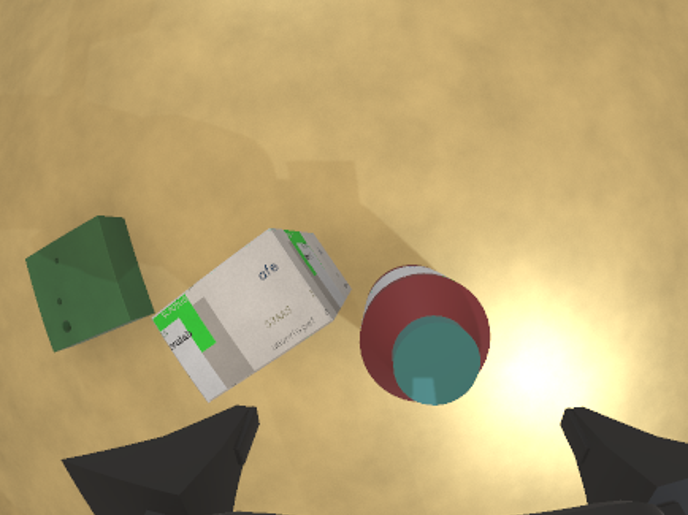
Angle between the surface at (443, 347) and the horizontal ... 0°
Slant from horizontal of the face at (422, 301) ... 56°
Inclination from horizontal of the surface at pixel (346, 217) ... 0°
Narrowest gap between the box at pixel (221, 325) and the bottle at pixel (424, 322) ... 1.0 cm
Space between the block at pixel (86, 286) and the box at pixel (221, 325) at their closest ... 6.3 cm
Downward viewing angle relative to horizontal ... 85°
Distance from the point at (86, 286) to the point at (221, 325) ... 14.6 cm
